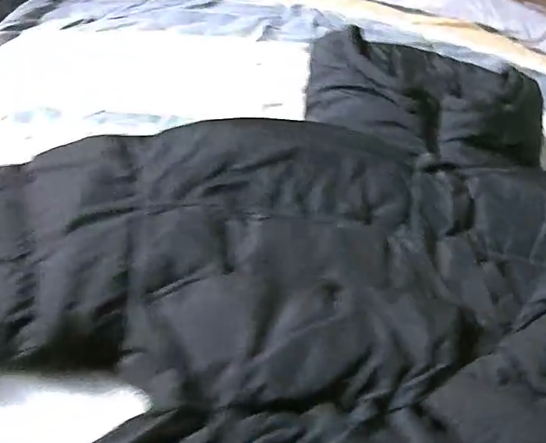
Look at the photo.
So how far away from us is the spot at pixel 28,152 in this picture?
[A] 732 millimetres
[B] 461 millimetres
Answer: [B]
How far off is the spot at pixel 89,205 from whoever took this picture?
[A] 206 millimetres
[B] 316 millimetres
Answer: [B]
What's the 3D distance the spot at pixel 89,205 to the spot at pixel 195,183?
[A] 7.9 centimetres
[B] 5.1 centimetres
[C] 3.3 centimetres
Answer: [A]
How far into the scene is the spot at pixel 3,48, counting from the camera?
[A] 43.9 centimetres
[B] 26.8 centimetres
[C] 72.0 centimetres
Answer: [C]
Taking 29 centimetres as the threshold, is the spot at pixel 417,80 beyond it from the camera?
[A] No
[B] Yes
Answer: [B]
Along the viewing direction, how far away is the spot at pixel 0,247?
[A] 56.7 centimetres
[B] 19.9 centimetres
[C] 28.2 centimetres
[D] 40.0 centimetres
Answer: [C]
